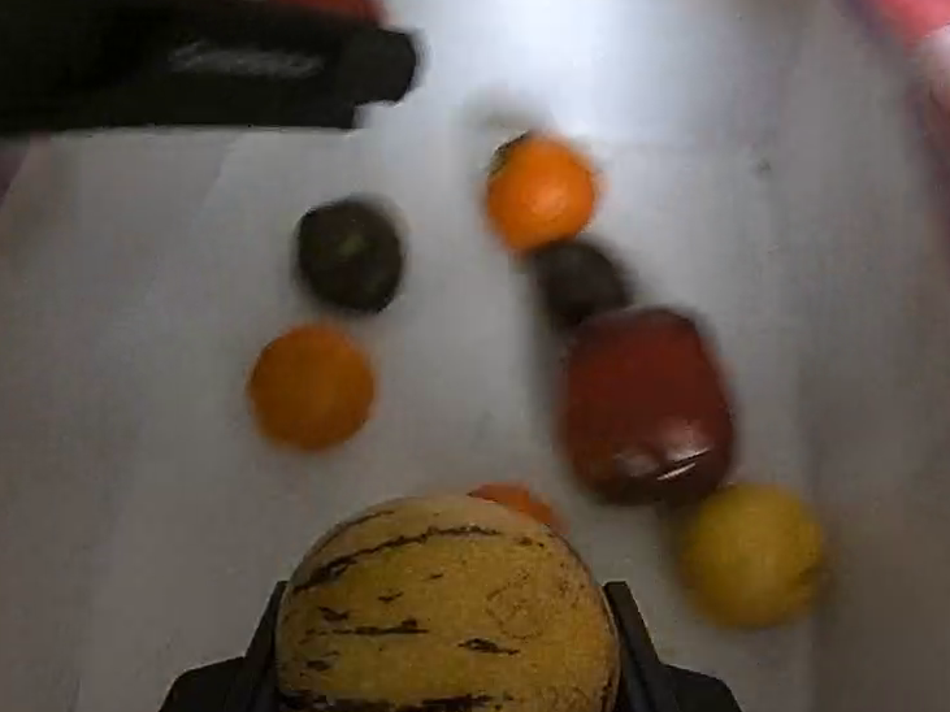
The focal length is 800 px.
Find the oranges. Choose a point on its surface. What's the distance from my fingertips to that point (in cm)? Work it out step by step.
Where the fingertips would meet: at (457, 629), depth: about 12.9 cm
Oranges: at (312, 385), depth: about 24.6 cm
Ahead = object depth - fingertip depth = 24.6 - 12.9 = 11.7 cm
Right of the fingertips: about -4.4 cm
Down from the fingertips: about -4.4 cm
Straight-line distance = sqrt(ahead^2 + right^2 + down^2) = sqrt(11.7^2 + (-4.4)^2 + (-4.4)^2) = 13.3 cm
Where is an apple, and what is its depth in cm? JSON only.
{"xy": [646, 403], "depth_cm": 21.9}
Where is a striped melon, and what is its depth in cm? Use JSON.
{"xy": [446, 663], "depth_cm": 8.9}
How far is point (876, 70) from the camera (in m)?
0.202
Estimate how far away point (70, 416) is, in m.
0.236
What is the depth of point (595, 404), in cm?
22.8
